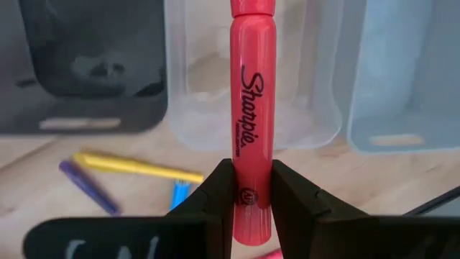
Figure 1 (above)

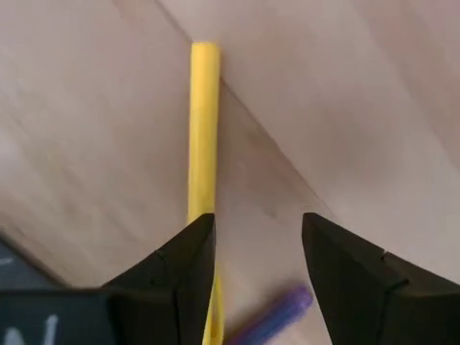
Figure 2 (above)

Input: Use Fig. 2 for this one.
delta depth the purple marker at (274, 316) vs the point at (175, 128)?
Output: 22 millimeters
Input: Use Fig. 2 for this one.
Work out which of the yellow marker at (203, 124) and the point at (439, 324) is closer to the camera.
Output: the point at (439, 324)
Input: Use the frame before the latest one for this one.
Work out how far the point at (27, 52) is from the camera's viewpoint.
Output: 209 millimeters
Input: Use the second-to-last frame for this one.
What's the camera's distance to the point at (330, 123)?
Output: 201 millimeters
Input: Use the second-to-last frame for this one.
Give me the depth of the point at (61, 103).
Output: 228 millimeters
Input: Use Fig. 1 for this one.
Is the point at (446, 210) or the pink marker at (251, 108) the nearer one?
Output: the pink marker at (251, 108)
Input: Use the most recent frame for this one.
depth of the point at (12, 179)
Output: 120 millimeters
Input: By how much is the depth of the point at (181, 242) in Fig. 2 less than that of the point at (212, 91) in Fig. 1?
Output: 168 millimeters
